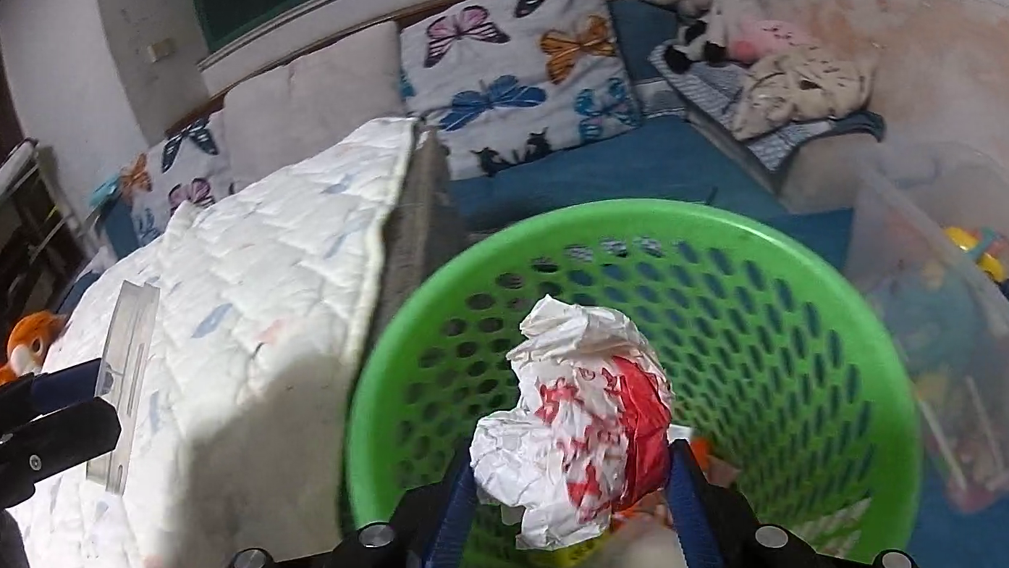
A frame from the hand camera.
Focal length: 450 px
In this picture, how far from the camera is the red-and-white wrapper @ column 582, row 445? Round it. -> 0.10m.
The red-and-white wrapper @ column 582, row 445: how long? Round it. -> 0.06m.
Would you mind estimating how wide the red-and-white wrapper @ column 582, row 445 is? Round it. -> 0.04m.
